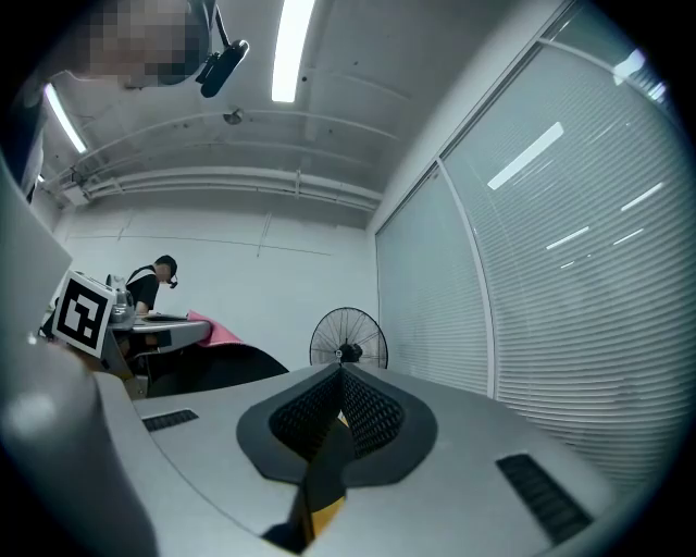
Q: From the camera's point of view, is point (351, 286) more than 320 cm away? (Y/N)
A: N
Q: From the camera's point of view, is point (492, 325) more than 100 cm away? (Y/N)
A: N
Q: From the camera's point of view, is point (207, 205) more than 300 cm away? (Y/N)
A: N
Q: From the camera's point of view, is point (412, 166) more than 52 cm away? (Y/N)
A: Y
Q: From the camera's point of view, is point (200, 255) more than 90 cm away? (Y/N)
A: Y
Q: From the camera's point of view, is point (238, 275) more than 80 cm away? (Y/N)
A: Y
